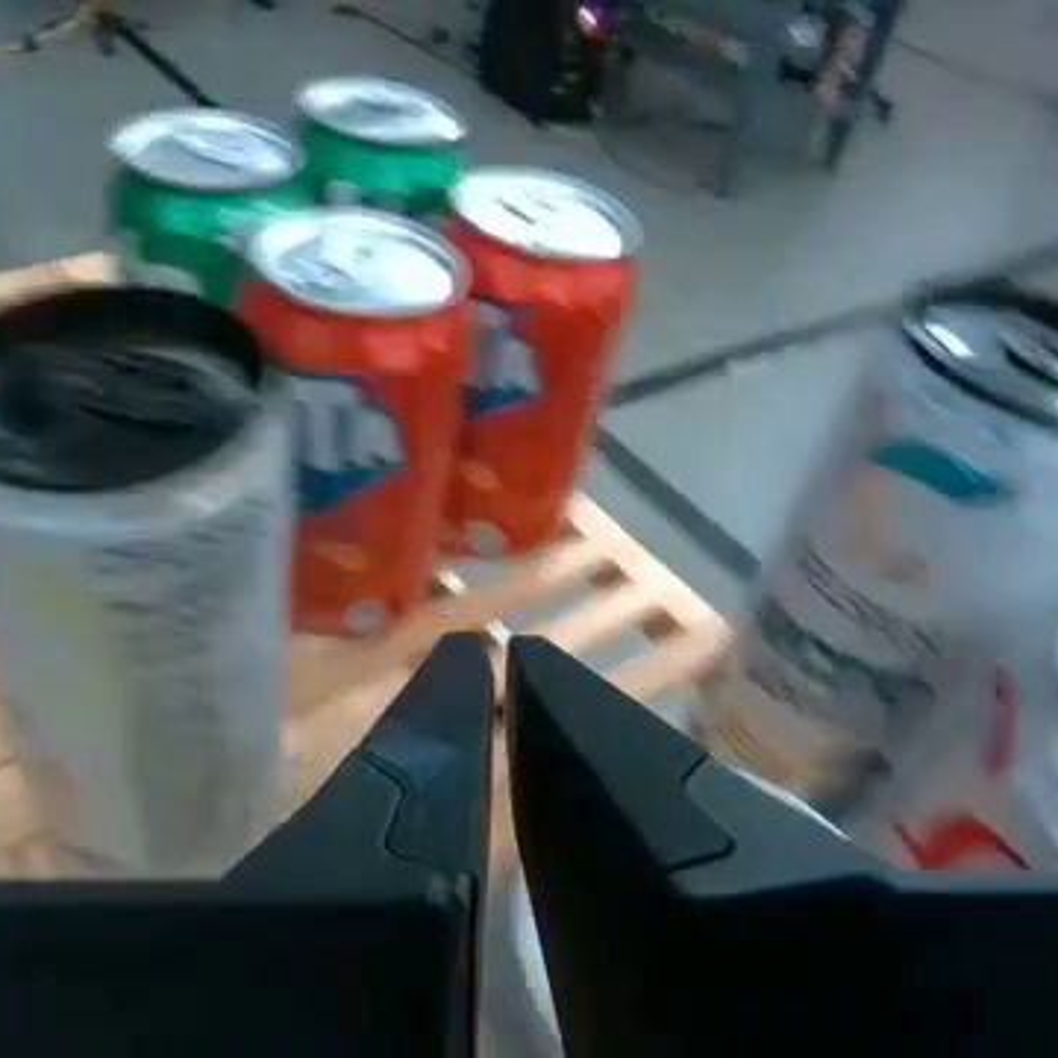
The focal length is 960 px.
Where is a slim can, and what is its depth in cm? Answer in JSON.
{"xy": [545, 236], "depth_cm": 27.2}
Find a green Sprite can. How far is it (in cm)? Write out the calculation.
Pixel: (207, 163)
Edges: (110, 207), (295, 207)
Size in pixels = 295 - 110 = 185 px
Actual size ≈ 5.5 cm
Distance = focal length * actual size / size in pixels = 960 * 5.5 / 185 = 28.5 cm
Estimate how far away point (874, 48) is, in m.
3.149
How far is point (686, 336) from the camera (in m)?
2.443
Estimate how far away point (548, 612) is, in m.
0.339
